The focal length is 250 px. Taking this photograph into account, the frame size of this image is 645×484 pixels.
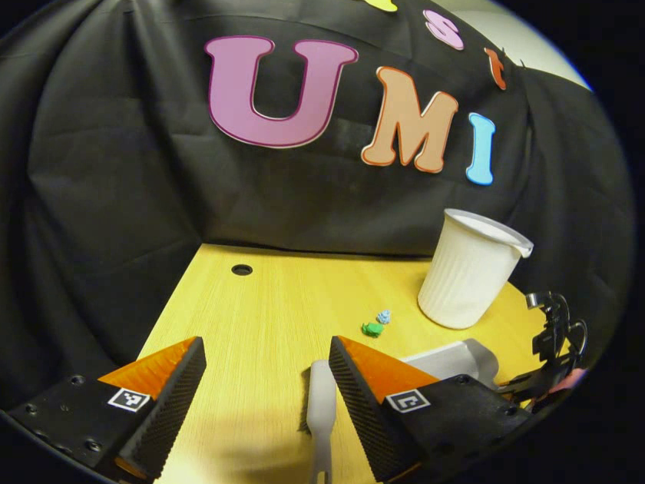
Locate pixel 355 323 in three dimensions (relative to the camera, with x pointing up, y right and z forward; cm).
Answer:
(-18.0, 7.0, 46.2)

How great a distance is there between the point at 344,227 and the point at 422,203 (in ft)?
0.857

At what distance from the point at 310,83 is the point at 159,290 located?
723mm

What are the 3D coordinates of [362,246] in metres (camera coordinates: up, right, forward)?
(-0.017, 0.120, 0.732)

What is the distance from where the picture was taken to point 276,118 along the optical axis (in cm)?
47.3

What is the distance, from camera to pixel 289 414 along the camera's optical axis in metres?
0.240

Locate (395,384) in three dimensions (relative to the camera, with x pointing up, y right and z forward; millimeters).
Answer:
(-73, 38, 92)

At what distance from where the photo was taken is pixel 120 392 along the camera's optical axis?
52 millimetres

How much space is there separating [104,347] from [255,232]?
62.0 centimetres

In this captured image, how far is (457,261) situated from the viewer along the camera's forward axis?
447mm

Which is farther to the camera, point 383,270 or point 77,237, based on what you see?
point 383,270

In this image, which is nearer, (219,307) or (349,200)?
(219,307)

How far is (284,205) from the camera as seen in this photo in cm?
60.7

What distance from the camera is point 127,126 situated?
35.2 cm

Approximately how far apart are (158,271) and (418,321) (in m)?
0.669

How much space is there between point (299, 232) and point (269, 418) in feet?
1.694

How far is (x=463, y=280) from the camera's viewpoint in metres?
0.438

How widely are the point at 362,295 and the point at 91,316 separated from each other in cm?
71.0

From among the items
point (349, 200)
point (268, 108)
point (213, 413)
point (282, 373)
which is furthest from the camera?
point (349, 200)

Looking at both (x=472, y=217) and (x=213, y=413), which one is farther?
(x=472, y=217)

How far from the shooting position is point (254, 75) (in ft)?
1.317

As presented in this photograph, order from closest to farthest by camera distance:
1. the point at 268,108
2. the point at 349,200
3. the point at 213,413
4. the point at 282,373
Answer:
1. the point at 213,413
2. the point at 282,373
3. the point at 268,108
4. the point at 349,200

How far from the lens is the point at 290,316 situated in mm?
445
